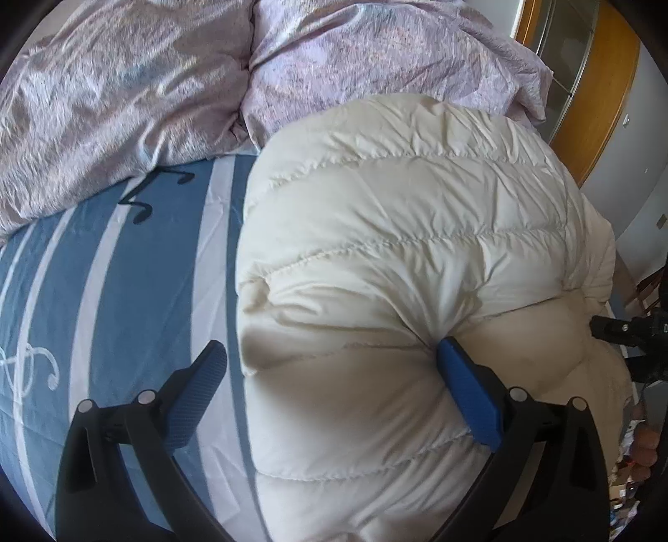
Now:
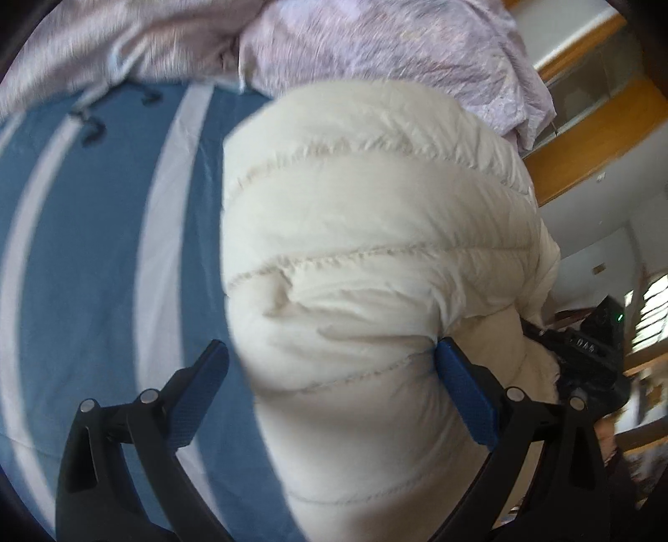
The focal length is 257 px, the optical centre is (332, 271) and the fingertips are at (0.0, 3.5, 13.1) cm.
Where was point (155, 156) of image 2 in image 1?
[198, 222]
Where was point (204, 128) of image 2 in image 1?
[233, 191]
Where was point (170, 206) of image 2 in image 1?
[214, 257]
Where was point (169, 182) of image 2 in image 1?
[211, 239]
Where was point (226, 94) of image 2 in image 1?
[247, 161]
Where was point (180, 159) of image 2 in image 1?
[218, 220]
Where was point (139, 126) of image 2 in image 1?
[179, 202]
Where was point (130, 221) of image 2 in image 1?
[183, 274]
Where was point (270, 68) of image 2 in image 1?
[275, 128]
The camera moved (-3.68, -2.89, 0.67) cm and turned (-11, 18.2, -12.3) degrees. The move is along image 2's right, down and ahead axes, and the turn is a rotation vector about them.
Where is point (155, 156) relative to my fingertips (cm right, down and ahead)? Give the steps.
In image 1: (198, 222)
Lens distortion: too large to triangulate
Depth by eye ≈ 15.2 cm
Right of the camera ≈ -14.0 cm
Down from the camera ≈ -9.2 cm
Offset = (right, down, depth) − fingertips = (-14.0, -9.2, 15.2) − (0.0, 3.5, 13.1) = (-14.0, -12.7, 2.1) cm
Between the fingers? no
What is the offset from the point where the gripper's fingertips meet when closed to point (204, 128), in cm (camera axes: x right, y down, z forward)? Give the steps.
In image 1: (233, 191)
Lens distortion: too large to triangulate
Depth by eye ≈ 18.3 cm
Right of the camera ≈ -11.5 cm
Down from the camera ≈ -12.9 cm
Offset = (right, down, depth) − fingertips = (-11.5, -12.9, 18.3) − (0.0, 3.5, 13.1) = (-11.5, -16.4, 5.2) cm
Between the fingers? no
